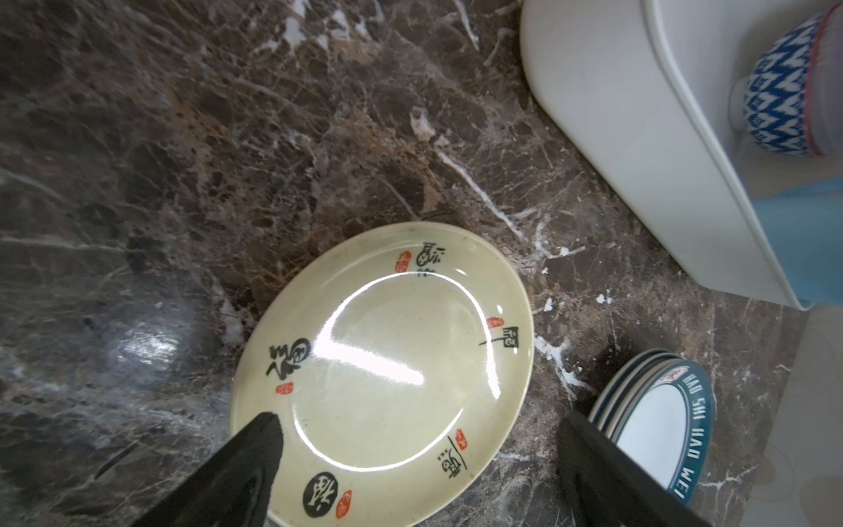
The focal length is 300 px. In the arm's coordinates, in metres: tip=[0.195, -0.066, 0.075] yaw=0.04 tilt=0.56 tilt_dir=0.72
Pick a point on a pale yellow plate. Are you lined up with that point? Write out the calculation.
Pale yellow plate: pixel (383, 348)
Spot straight below the gripper: (362, 360)
Gap right in the image ≈ 0.010 m
Gap up in the image ≈ 0.005 m
Image right, in the arm's axes = (cos(yaw), sin(yaw)) = (cos(0.04), sin(0.04)) = (0.999, 0.040)
Image up, in the arm's axes = (-sin(yaw), cos(yaw)) = (-0.040, 0.999)
Move = gap right × image right + gap up × image up = 0.010 × (0.999, 0.040) + 0.005 × (-0.040, 0.999) = (0.010, 0.005) m
New position = tip + move = (0.195, -0.066) + (0.010, 0.005) = (0.205, -0.061) m
Distance to move = √(0.010² + 0.005²) = 0.011 m
Lined up (within 0.02 m)? 0.011 < 0.02, so yes
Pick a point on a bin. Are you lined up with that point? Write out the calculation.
Bin: pixel (615, 137)
Spot straight below the gripper: (362, 360)
Gap right in the image ≈ 0.144 m
Gap up in the image ≈ 0.108 m
Image right, in the arm's axes = (cos(yaw), sin(yaw)) = (cos(0.04), sin(0.04)) = (0.999, 0.040)
Image up, in the arm's axes = (-sin(yaw), cos(yaw)) = (-0.040, 0.999)
Move = gap right × image right + gap up × image up = 0.144 × (0.999, 0.040) + 0.108 × (-0.040, 0.999) = (0.140, 0.114) m
New position = tip + move = (0.195, -0.066) + (0.140, 0.114) = (0.335, 0.048) m
Distance to move = √(0.140² + 0.114²) = 0.181 m
Lined up (within 0.02 m)? 0.181 ≥ 0.02, so no
